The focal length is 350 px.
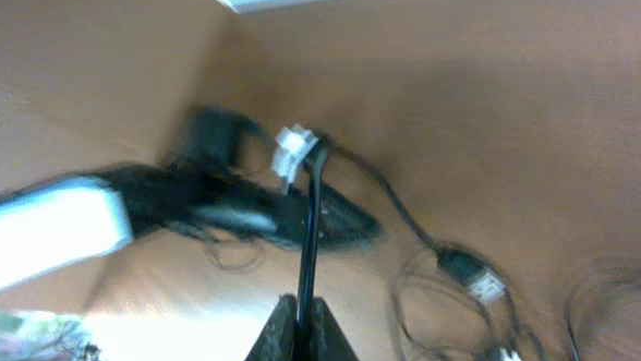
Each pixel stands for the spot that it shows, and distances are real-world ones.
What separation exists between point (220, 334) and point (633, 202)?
0.493 meters

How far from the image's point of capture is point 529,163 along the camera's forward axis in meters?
0.349

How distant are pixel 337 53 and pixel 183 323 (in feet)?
1.643

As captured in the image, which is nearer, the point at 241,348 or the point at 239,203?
the point at 239,203

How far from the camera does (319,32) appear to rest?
622 millimetres

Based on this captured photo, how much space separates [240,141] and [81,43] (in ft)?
1.796

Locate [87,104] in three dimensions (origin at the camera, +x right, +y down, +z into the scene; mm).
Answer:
(-479, -157, 705)

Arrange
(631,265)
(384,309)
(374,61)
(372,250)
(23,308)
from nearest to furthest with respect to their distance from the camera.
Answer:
(631,265)
(384,309)
(372,250)
(374,61)
(23,308)

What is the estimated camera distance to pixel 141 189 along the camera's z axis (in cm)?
29.3

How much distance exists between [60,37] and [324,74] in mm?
522

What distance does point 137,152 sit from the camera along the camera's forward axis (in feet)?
2.598

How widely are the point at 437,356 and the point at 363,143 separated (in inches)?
10.34

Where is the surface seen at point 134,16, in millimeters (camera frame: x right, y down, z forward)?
(-396, -348, 734)

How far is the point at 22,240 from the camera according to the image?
0.241 meters

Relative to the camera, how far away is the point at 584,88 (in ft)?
1.131

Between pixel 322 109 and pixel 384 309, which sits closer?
pixel 384 309

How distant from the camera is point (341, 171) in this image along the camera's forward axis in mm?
481

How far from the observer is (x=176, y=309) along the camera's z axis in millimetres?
582

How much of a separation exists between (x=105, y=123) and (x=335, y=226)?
647 millimetres

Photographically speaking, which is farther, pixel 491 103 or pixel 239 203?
pixel 491 103

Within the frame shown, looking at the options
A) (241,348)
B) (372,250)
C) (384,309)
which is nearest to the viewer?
(384,309)

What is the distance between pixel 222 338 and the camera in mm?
498

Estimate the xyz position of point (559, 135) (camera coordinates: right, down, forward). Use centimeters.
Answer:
(22.7, -4.2, 34.2)
